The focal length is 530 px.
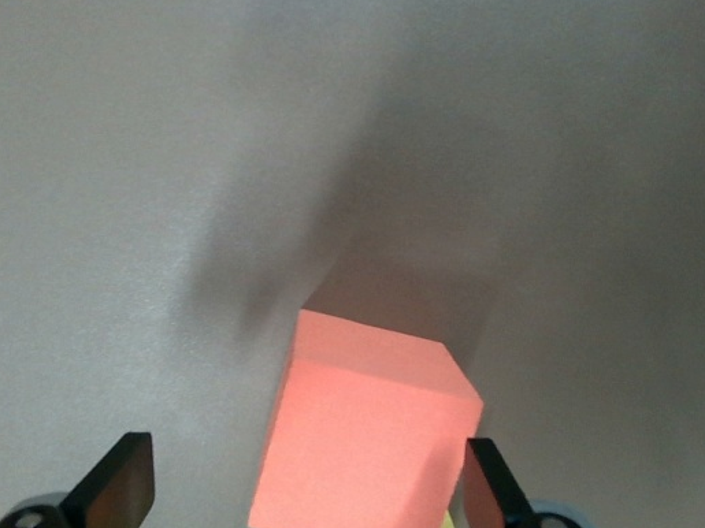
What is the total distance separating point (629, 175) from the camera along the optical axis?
0.714ft

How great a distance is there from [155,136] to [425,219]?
0.361 feet

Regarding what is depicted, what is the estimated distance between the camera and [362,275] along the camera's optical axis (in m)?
0.217

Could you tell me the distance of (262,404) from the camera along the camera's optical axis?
0.735 feet

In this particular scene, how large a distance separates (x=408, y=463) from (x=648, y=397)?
132 mm

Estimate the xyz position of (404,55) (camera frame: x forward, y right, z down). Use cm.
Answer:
(20.3, 2.0, -8.0)

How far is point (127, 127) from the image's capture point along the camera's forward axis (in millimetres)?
200

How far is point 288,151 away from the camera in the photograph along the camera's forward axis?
0.206 m

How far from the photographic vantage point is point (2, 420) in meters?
0.217

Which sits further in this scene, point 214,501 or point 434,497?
point 214,501

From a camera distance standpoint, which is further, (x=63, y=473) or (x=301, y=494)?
(x=63, y=473)

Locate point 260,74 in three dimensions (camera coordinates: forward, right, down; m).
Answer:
(0.200, -0.035, -0.072)

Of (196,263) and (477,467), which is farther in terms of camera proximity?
(196,263)

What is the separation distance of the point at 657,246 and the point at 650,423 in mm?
80

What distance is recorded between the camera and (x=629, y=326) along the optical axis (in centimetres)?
23.0

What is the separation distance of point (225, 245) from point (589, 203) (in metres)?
0.149

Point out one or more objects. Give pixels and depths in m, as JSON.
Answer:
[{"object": "orange block", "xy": [364, 439], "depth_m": 0.166}]

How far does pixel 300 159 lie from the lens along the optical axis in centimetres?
20.7
